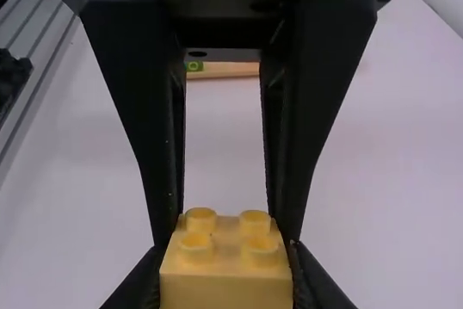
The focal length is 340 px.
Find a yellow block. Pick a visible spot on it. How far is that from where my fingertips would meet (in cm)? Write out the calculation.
Where the fingertips would meet: at (224, 262), depth ≈ 9.5 cm
Yellow block: at (225, 275), depth ≈ 7.4 cm
Forward = object depth - fingertip depth = 7.4 - 9.5 = -2.1 cm
Right of the fingertips ≈ 0.0 cm
Down from the fingertips ≈ -0.5 cm
Straight-line distance = √(forward² + right² + down²) = √((-2.1)² + 0.0² + (-0.5)²) = 2.2 cm
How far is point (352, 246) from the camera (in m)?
0.31
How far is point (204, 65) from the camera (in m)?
0.49
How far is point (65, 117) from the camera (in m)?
0.44
